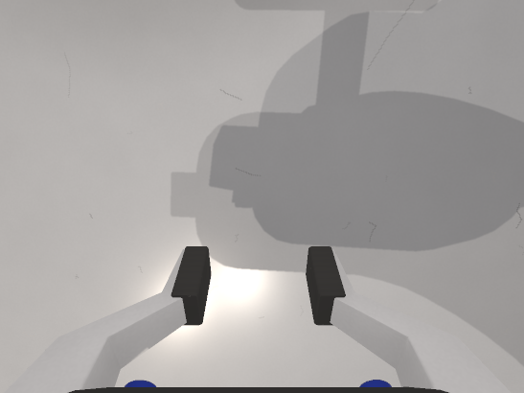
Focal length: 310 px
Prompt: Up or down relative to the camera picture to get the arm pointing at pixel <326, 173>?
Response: up

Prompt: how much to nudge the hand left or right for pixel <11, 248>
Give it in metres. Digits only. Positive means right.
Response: -0.105

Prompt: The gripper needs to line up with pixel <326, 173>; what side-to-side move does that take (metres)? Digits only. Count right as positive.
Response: +0.026

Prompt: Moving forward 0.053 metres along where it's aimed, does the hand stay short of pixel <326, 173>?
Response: No.

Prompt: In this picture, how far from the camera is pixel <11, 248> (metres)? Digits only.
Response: 0.133

